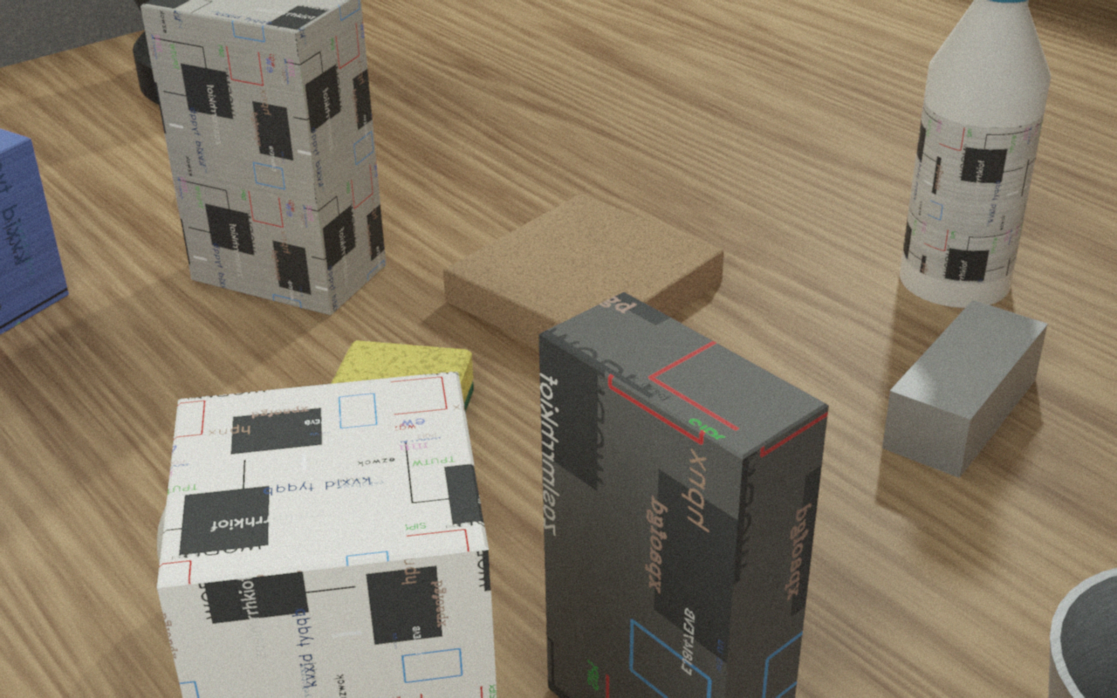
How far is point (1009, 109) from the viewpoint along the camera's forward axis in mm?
705

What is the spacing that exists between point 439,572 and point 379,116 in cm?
71.4

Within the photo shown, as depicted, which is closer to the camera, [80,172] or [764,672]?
[764,672]

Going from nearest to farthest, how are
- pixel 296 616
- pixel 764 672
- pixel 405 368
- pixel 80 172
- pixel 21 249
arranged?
pixel 296 616
pixel 764 672
pixel 405 368
pixel 21 249
pixel 80 172

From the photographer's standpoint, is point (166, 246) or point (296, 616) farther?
point (166, 246)

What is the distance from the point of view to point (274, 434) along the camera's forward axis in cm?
34.5

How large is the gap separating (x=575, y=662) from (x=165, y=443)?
0.857 feet

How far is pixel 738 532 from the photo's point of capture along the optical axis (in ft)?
1.365

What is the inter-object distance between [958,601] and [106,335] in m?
0.459

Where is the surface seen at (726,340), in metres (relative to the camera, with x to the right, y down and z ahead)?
(0.089, -0.004, 0.747)

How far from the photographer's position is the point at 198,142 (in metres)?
0.747

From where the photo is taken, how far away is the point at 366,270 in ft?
2.615

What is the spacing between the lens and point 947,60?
2.344ft

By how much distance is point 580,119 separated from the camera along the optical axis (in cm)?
97.8

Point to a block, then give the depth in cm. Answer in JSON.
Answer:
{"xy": [963, 387], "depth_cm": 65.1}

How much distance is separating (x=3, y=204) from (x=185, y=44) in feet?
0.426

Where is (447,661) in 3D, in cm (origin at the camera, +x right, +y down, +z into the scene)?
(-2.6, 7.3, 32.8)

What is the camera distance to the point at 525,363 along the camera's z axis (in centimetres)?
73.2
